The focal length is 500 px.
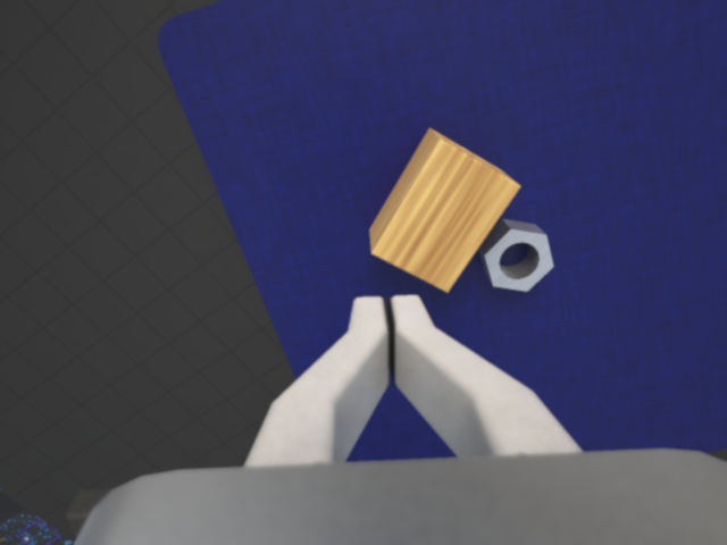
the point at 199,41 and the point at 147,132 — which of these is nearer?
the point at 199,41

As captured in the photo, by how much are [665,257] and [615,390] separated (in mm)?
108

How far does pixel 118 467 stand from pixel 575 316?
36.9 centimetres

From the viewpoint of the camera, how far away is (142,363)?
1.180ft

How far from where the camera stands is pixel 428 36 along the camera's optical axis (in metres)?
0.273

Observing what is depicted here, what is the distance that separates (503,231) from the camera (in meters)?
0.304

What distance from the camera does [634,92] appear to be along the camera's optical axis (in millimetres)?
287

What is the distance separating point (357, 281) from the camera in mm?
332

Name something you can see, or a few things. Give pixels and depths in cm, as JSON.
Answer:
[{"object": "block", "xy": [440, 211], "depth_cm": 26.9}, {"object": "nut", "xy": [525, 268], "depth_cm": 31.9}]

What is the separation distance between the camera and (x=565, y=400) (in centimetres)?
37.5

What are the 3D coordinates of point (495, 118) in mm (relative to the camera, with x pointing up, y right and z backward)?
(90, 77, -291)

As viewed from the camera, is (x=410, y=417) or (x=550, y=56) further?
(x=410, y=417)

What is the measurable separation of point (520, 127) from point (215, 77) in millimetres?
178

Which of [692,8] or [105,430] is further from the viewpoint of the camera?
[105,430]

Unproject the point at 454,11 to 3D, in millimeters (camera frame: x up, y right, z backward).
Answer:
(140, 49, -269)

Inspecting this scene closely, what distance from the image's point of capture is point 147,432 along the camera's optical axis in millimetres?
385

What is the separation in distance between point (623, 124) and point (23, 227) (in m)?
0.375

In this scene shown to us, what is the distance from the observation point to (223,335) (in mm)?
351
